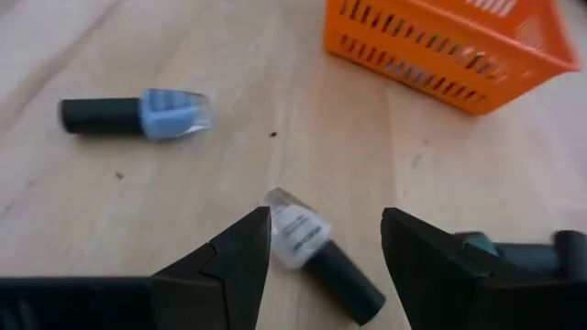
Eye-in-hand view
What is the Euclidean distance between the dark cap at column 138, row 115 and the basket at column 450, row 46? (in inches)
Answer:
7 inches
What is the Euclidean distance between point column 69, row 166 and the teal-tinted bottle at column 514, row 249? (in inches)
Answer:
8 inches
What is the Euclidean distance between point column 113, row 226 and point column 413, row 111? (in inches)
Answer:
7 inches
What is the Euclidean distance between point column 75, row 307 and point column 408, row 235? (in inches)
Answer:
3 inches
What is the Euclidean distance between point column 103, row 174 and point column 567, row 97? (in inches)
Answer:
14 inches
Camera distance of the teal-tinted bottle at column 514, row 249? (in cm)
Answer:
14 centimetres
